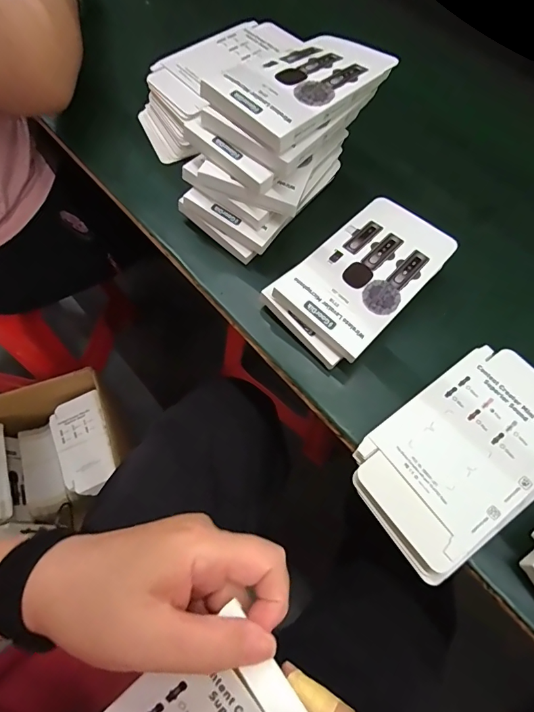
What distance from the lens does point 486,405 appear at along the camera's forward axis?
38.3 centimetres

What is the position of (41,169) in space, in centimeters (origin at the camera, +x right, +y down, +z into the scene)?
(-34.5, -28.4, 65.2)

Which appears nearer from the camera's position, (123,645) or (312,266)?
(123,645)

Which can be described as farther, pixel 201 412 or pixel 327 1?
pixel 327 1

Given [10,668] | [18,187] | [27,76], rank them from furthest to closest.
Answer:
[18,187] → [27,76] → [10,668]

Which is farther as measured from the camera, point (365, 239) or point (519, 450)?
point (365, 239)

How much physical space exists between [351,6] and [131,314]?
41.41 inches

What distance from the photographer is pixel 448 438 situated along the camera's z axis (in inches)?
14.59

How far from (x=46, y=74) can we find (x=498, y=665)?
130.0cm

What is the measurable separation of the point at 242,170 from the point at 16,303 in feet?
1.86

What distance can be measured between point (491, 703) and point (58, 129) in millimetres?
1313

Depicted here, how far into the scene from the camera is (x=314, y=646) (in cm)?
51.2

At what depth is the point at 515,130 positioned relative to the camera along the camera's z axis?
1.613 ft

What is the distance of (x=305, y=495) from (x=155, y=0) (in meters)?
1.37

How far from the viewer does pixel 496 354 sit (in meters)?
0.41

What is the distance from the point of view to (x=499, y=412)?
37.9cm

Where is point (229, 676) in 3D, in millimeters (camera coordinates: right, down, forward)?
(-18, 153, 205)

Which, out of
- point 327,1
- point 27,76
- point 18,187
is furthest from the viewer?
point 327,1

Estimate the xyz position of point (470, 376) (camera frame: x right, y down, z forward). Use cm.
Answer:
(18.8, 1.9, 39.5)

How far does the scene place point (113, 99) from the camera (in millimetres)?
607

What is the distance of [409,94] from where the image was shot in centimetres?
49.3

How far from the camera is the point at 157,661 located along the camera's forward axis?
0.19 metres

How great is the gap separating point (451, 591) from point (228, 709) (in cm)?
41.8
